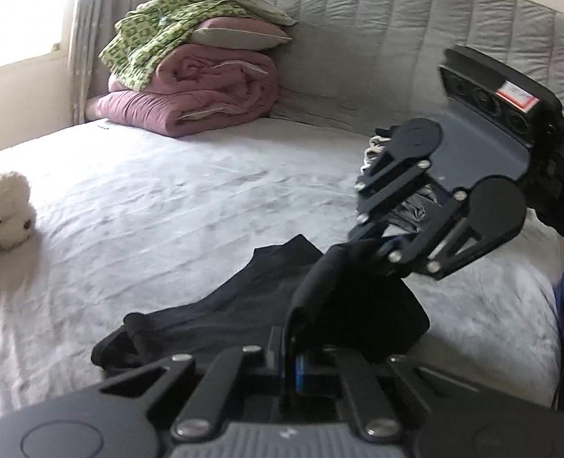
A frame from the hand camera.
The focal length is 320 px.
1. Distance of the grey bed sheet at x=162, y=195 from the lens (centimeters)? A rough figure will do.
56
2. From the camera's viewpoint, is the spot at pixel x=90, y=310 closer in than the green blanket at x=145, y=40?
Yep
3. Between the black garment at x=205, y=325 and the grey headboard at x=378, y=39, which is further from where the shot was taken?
grey headboard
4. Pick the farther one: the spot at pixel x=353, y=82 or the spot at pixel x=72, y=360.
spot at pixel x=353, y=82
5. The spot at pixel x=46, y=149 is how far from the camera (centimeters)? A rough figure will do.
90
